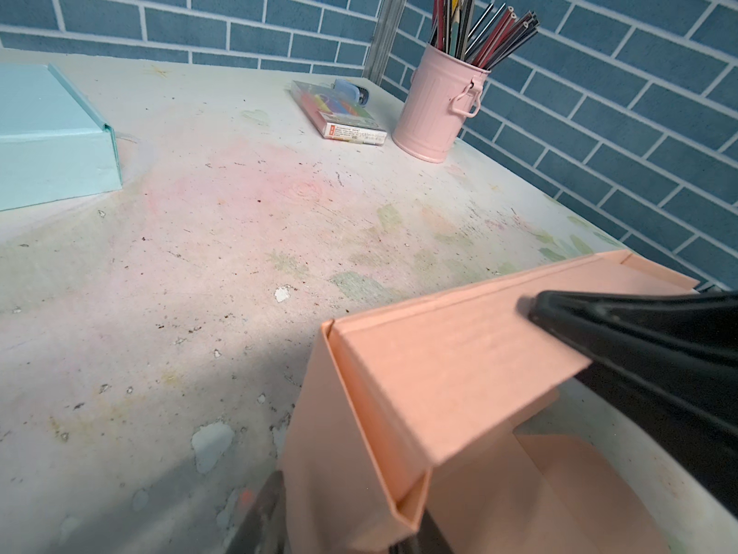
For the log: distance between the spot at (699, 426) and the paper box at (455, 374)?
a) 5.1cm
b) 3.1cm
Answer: a)
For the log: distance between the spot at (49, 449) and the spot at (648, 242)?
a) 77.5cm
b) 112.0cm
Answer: a)
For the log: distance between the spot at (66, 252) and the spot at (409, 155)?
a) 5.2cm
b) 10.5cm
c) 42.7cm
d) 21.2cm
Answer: c)
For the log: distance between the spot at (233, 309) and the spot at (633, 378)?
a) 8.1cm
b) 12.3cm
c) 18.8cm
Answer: c)
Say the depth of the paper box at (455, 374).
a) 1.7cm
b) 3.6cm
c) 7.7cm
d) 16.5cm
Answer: c)
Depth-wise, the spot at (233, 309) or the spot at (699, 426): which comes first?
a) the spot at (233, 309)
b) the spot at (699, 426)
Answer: b)
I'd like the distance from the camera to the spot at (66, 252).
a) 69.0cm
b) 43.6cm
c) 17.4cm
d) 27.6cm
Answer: c)
